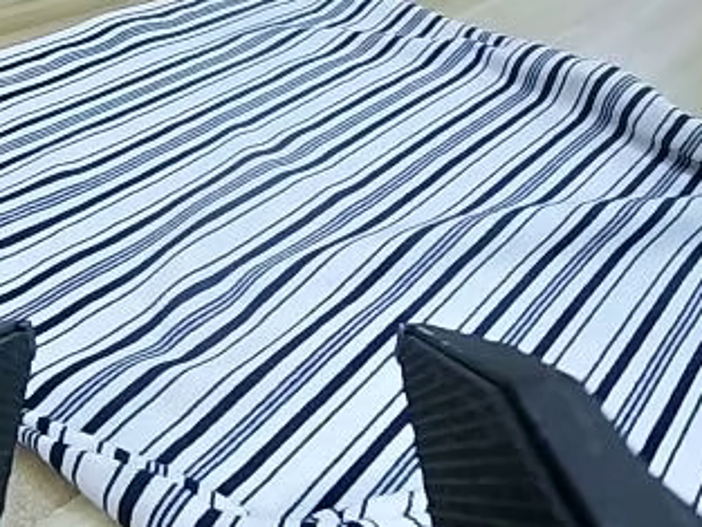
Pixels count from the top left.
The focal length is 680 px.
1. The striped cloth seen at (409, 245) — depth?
239 millimetres
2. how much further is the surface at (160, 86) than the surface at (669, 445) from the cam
82 millimetres
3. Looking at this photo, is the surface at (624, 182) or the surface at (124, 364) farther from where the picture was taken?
The surface at (624, 182)
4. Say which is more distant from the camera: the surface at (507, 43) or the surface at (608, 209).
The surface at (507, 43)
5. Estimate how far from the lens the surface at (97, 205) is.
218 millimetres
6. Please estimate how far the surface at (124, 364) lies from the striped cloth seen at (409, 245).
108 millimetres
